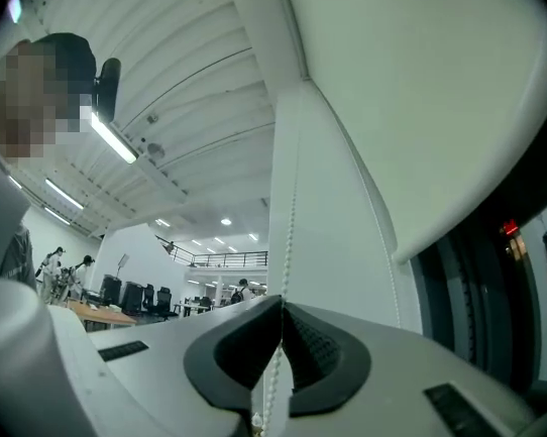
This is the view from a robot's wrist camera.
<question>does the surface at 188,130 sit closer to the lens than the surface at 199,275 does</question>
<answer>yes</answer>
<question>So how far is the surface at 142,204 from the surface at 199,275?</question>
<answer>8.9 ft</answer>
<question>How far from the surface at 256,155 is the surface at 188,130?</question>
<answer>2.5 ft</answer>
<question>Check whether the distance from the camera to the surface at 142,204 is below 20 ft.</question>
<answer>yes</answer>
